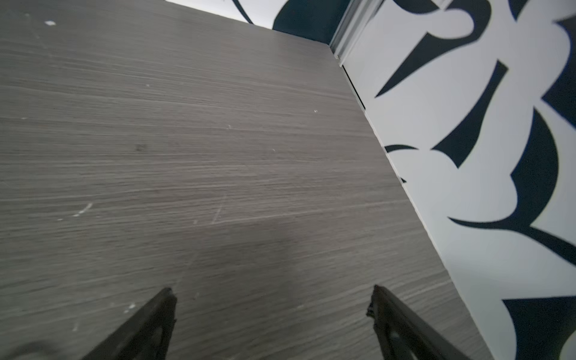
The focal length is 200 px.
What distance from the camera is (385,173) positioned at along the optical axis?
27.3cm

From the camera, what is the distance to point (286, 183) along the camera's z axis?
212 millimetres

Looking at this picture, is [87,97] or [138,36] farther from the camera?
[138,36]

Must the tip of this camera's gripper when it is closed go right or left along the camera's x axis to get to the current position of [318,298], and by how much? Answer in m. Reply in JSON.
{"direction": "right", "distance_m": 0.037}

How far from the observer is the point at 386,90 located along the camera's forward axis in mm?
365

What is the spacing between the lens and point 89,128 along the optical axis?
6.78 inches

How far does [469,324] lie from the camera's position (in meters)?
0.201

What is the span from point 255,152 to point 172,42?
7.22 inches

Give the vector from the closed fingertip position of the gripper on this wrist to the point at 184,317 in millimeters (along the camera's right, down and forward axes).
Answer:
(-59, 33, 38)

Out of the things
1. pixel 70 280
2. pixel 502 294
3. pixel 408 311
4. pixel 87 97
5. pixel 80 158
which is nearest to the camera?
pixel 408 311

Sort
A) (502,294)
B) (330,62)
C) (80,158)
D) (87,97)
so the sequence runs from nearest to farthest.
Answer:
1. (80,158)
2. (87,97)
3. (502,294)
4. (330,62)

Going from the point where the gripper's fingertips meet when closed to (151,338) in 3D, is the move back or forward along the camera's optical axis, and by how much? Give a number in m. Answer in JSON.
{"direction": "back", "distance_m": 0.021}

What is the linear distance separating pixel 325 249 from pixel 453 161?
229mm

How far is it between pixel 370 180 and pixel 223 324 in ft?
0.720

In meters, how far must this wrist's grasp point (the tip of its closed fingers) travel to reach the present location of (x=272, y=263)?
0.074

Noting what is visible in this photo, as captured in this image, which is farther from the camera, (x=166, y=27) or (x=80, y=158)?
(x=166, y=27)

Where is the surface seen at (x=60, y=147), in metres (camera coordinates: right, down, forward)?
(-0.168, -0.026, 0.158)

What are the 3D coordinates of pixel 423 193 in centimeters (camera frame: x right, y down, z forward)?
(23.0, 1.6, 31.1)

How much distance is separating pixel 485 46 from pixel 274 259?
1.107 feet

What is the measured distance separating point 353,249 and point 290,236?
0.068 m

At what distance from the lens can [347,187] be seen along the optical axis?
23.9 cm

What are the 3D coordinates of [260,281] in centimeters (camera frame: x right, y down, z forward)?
(-1.1, 7.3, 15.8)

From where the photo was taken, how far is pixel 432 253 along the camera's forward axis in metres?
0.231

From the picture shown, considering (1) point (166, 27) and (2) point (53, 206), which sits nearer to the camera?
(2) point (53, 206)

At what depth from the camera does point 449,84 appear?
0.275 meters

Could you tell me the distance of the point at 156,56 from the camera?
0.239m

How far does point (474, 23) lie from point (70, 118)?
1.473 ft
